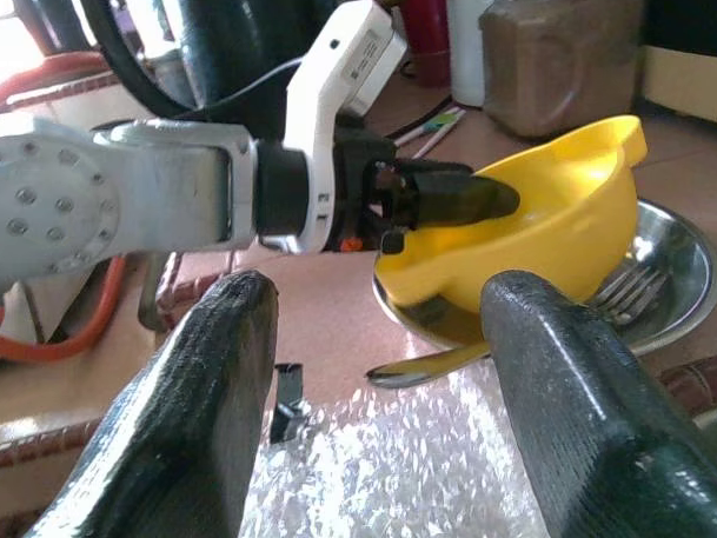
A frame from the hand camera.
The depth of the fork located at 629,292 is twenty-four centimetres.
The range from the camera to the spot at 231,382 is seven centimetres.
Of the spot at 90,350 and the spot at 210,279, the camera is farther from the spot at 90,350.
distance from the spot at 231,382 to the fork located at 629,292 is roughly twenty-three centimetres
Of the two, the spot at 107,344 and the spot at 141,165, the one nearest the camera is the spot at 141,165.
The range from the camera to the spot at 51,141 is seventeen centimetres.
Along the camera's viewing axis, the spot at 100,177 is eighteen centimetres out.
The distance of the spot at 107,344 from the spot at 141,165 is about thirty-seven centimetres.
